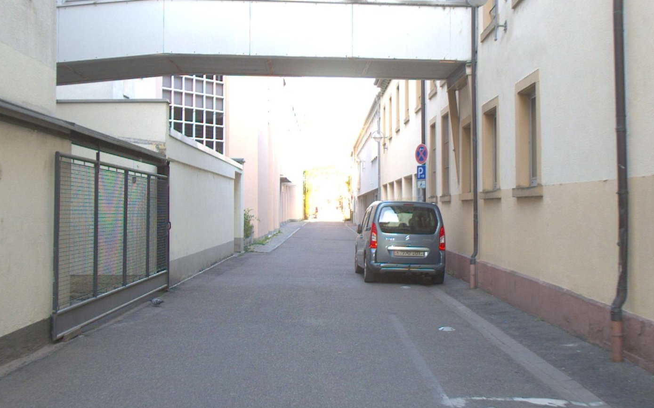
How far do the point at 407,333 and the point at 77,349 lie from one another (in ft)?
13.6

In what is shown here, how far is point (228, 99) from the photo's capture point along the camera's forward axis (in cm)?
3294

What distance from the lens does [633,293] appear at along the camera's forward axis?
7718mm

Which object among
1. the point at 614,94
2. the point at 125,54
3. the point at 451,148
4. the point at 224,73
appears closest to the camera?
the point at 614,94

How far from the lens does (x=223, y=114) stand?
32766 millimetres

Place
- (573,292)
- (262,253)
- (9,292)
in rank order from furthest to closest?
(262,253), (573,292), (9,292)

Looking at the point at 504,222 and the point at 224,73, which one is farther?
the point at 224,73

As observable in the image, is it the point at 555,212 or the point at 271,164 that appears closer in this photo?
the point at 555,212

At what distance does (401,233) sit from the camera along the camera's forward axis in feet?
54.2

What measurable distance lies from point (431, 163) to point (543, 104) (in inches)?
472

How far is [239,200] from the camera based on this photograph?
2702 cm

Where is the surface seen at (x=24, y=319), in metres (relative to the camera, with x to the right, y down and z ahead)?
(-2.94, 1.07, 7.50)

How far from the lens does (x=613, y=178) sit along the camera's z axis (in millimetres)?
8177

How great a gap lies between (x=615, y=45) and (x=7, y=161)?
20.4ft

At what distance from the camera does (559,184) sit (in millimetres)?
10156

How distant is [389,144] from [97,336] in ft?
93.0

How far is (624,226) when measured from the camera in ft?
25.5

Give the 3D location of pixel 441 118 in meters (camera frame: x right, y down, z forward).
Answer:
(3.14, -2.24, 20.72)

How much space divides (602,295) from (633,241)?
3.40ft

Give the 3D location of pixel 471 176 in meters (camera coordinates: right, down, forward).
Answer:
(3.30, -0.60, 17.25)

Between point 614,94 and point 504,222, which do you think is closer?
point 614,94

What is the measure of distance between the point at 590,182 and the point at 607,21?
1.79 m

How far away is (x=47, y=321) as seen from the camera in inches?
318
